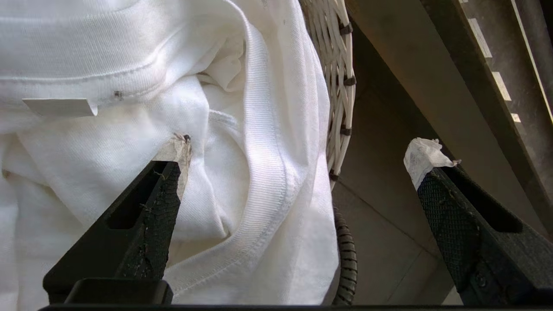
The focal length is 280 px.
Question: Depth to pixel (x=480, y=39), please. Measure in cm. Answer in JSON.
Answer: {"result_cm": 35.0}

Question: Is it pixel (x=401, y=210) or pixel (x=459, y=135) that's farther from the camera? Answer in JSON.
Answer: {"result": "pixel (x=401, y=210)"}

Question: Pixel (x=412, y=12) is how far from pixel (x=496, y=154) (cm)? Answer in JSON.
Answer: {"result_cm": 36.6}

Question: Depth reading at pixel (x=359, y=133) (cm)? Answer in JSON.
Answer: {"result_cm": 62.7}

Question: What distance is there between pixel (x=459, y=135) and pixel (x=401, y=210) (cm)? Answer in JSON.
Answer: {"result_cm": 26.5}

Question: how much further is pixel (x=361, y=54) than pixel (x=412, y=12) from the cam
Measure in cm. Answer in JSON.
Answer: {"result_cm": 16.5}

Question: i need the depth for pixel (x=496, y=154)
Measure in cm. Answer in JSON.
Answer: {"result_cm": 56.0}

